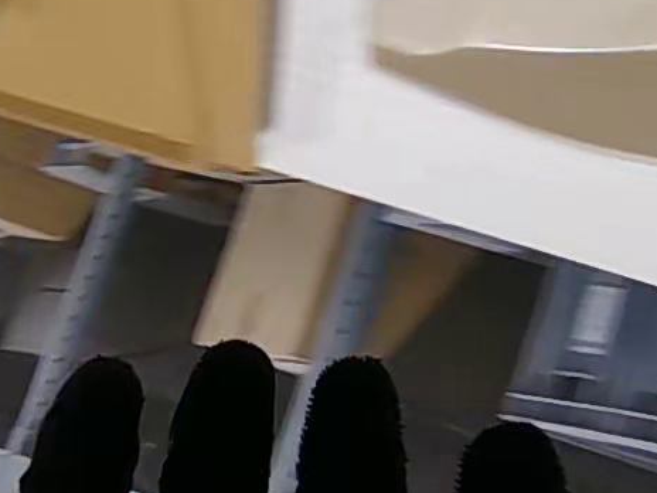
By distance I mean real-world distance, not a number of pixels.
pixel (616,231) → pixel (588,309) length ... 12.1 cm.
camera depth of pixel (588,309) ... 55.1 cm.
pixel (377,128) → pixel (510,329) length ... 20.7 cm.
camera range to pixel (377,128) ... 41.0 cm.
estimated 3D distance, pixel (470,97) to pixel (429,268) ... 24.1 cm.
depth reading for pixel (616,231) ... 44.2 cm.
closer: pixel (470,97) or pixel (510,329) ... Pixel (470,97).
